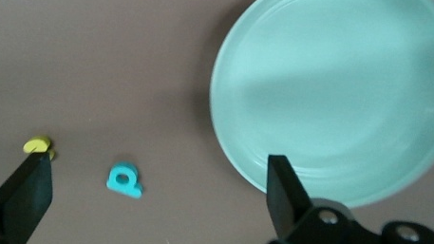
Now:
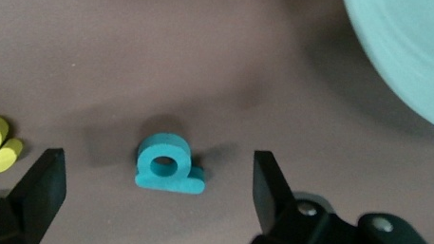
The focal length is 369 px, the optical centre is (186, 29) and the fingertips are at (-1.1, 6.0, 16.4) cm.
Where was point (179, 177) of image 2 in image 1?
[129, 186]
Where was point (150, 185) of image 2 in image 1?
[113, 188]
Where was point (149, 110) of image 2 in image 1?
[121, 149]
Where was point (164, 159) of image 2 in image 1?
[123, 175]
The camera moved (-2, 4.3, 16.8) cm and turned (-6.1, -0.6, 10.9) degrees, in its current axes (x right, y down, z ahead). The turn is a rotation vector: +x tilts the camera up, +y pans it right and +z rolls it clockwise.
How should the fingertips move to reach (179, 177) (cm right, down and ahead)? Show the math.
In image 1: (129, 186)
Lens distortion: small, but the parallax is too slight for a reliable depth
Depth by eye ≈ 16.1 cm
Right of the camera = (x - centre x) · depth / focal length = (179 - 186) · 16.1 / 369 = -0.3 cm
Down from the camera = (y - centre y) · depth / focal length = (177 - 29) · 16.1 / 369 = 6.5 cm
From the fingertips = (right, down, depth) - fingertips = (-0.3, 6.5, 16.1) - (-1.1, 6.0, 16.4) = (0.8, 0.5, -0.3) cm
If I closed now, would that point be between the fingertips? yes
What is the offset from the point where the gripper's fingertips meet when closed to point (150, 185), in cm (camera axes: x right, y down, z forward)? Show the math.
In image 1: (113, 188)
Lens distortion: small, but the parallax is too slight for a reliable depth
Depth by eye ≈ 16.1 cm
Right of the camera = (x - centre x) · depth / focal length = (150 - 186) · 16.1 / 369 = -1.6 cm
Down from the camera = (y - centre y) · depth / focal length = (185 - 29) · 16.1 / 369 = 6.8 cm
From the fingertips = (right, down, depth) - fingertips = (-1.6, 6.8, 16.1) - (-1.1, 6.0, 16.4) = (-0.5, 0.8, -0.3) cm
If I closed now, would that point be between the fingertips? yes
